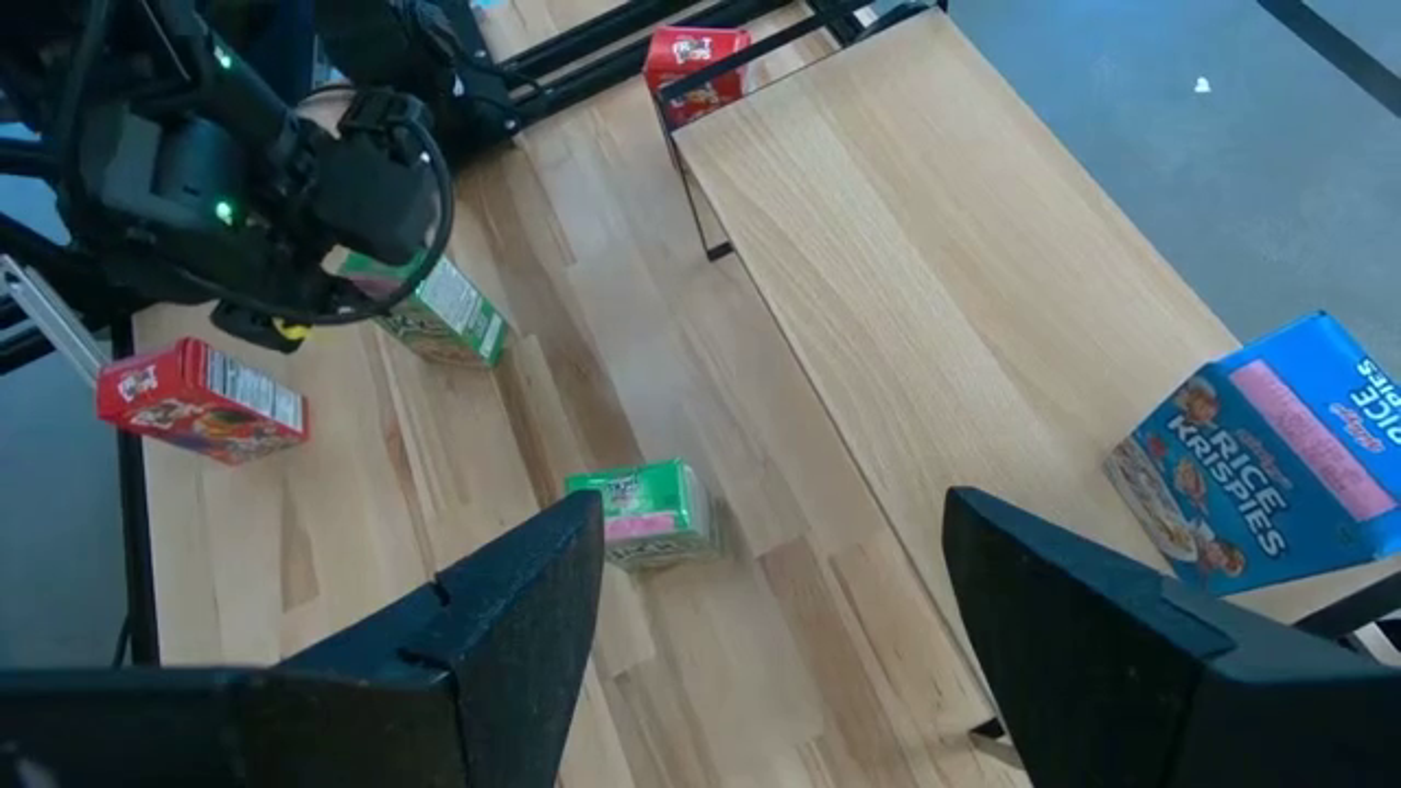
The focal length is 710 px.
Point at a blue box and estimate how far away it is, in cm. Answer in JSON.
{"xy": [1257, 467], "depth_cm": 22.8}
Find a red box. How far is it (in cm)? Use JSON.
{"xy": [182, 395], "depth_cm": 49.3}
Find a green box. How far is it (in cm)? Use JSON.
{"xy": [445, 320], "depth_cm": 51.5}
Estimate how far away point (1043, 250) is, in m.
0.39
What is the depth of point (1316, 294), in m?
1.35
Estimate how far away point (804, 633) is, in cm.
47.4
